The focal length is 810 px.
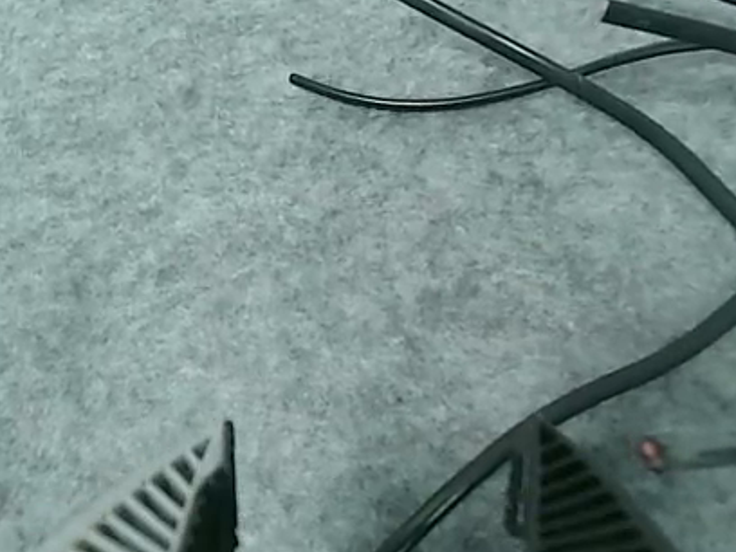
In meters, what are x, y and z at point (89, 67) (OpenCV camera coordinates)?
(-0.097, -0.072, 0.280)

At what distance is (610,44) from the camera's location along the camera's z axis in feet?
0.85

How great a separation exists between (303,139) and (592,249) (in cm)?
9.2

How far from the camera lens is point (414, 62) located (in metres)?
0.26

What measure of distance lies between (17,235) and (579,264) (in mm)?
163

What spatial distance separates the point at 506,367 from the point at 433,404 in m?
0.02

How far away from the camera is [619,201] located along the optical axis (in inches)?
8.87

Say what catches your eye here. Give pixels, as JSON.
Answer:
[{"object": "black cord", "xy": [462, 495]}]

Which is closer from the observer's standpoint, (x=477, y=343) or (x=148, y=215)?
(x=477, y=343)

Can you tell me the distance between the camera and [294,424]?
0.649 ft

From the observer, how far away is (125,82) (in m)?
0.27

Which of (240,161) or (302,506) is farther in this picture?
(240,161)

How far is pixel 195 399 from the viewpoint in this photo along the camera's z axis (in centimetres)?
20.4

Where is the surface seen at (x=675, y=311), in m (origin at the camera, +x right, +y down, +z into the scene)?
(0.075, 0.009, 0.205)

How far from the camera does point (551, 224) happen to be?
0.22 meters

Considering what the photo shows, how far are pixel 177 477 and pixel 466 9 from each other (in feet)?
0.69

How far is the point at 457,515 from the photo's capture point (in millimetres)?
182
